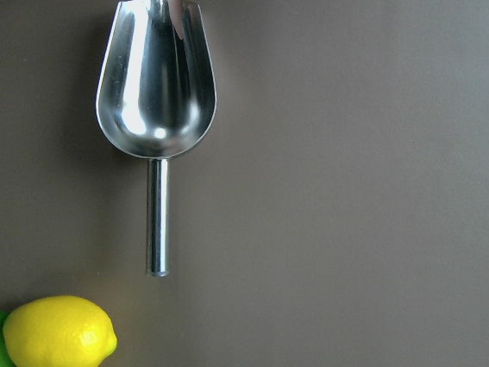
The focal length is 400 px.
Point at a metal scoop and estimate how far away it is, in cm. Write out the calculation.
Position in the image: (156, 101)
Endpoints: (100, 126), (197, 143)
Apparent size = √((197 − 100)² + (143 − 126)²) = 98 px
Real size ≈ 7.8 cm
Depth = focal length × real size ÷ apparent size = 400 × 7.8 ÷ 98 = 31.8 cm
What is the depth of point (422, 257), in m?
0.393
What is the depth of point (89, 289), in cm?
37.3
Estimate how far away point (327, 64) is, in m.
0.377
